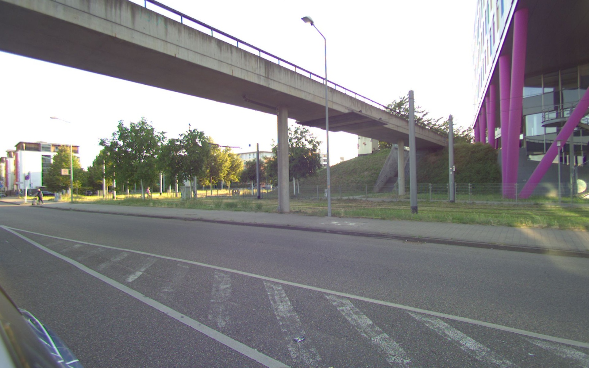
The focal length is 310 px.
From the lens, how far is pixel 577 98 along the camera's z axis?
27.5m

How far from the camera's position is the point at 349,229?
10580 mm

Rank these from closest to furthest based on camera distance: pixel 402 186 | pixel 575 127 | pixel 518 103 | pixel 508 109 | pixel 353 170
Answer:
1. pixel 518 103
2. pixel 575 127
3. pixel 508 109
4. pixel 402 186
5. pixel 353 170

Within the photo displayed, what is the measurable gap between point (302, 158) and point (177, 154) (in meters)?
13.7

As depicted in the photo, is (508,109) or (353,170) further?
(353,170)

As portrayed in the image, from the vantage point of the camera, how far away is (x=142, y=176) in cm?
2700

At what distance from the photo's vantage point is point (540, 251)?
7.17 meters

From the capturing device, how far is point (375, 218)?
13.2 metres

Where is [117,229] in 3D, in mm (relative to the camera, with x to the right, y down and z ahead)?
(-6501, 1715, 11530)

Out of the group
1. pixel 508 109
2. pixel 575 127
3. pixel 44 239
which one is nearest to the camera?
pixel 44 239

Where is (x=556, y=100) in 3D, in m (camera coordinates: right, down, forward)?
(25.03, -7.51, 28.68)

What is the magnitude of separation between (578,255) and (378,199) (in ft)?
65.0

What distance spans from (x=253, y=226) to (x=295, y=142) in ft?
76.0

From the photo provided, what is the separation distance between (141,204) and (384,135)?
22.1 metres

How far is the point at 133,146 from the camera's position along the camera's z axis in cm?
2796

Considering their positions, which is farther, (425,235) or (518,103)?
(518,103)

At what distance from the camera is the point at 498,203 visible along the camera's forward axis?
20.5 metres

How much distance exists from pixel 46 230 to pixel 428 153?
3857 cm

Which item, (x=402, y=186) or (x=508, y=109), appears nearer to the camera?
(x=508, y=109)

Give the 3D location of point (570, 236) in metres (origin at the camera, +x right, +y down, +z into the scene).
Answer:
(7.50, 1.41, 8.18)

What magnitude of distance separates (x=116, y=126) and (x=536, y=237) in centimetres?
3130

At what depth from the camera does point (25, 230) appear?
438 inches

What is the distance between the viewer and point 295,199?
1229 inches
